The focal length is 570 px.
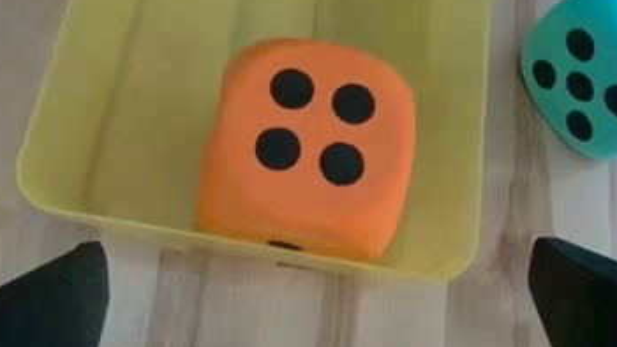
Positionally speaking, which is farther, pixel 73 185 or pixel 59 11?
pixel 59 11

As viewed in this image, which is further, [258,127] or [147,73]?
[147,73]

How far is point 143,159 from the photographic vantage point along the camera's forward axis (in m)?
0.294

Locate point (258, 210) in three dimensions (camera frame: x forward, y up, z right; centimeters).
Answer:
(21.5, -1.4, -1.9)

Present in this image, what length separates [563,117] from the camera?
1.041 ft

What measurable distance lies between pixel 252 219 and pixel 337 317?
0.307 feet

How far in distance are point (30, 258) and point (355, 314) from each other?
16.2cm

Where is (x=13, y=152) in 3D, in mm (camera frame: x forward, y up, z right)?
(286, 11, -151)

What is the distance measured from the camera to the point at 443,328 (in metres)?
0.291

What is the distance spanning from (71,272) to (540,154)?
29.1 cm

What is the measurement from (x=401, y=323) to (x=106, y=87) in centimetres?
19.4

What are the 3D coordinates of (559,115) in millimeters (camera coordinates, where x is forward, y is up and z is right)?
(318, 31, 135)

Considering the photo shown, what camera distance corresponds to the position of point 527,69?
0.326 metres

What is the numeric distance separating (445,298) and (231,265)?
0.359 feet

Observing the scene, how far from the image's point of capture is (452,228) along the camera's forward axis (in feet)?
0.868

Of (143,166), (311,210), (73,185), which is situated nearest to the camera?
(311,210)

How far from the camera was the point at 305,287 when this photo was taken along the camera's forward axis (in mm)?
288

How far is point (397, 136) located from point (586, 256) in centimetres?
13.3

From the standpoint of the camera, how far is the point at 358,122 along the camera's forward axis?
227mm

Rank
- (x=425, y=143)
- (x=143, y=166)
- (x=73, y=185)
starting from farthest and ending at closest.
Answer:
(x=425, y=143), (x=143, y=166), (x=73, y=185)

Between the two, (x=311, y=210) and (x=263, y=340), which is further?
(x=263, y=340)

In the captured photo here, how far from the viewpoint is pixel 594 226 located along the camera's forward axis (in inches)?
12.55

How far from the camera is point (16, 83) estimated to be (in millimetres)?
296
